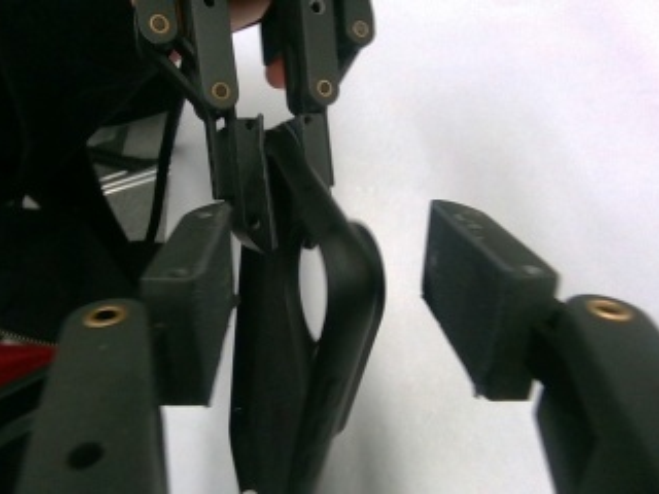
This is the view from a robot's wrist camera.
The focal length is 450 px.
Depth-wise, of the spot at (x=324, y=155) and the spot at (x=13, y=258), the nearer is the spot at (x=324, y=155).
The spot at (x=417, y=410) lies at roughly 22.9cm from the camera.
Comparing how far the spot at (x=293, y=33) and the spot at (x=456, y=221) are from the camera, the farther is the spot at (x=293, y=33).
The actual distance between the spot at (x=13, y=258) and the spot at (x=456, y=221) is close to 33.9cm.
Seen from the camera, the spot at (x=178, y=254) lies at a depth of 8.2cm.
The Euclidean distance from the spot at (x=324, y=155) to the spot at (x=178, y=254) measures 7.7cm.
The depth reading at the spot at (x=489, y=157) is 30.7cm.
